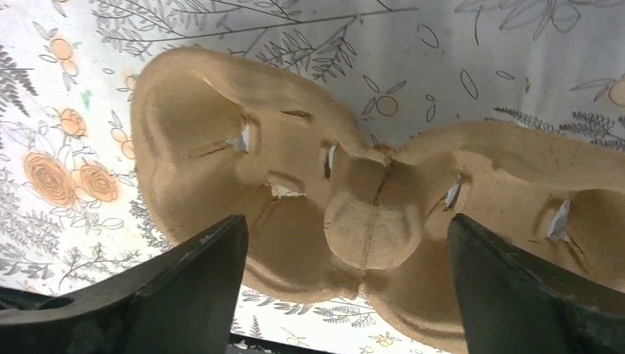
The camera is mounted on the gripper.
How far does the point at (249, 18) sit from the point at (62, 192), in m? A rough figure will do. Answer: 0.19
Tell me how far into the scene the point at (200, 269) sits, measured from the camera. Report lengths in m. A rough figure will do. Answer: 0.11
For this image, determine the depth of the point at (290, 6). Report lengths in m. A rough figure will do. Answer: 0.18
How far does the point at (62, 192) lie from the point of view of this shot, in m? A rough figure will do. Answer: 0.29
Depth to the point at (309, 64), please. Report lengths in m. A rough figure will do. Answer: 0.19
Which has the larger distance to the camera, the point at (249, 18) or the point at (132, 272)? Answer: point at (249, 18)
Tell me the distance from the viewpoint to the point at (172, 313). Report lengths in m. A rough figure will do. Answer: 0.09
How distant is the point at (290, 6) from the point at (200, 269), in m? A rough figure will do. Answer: 0.12
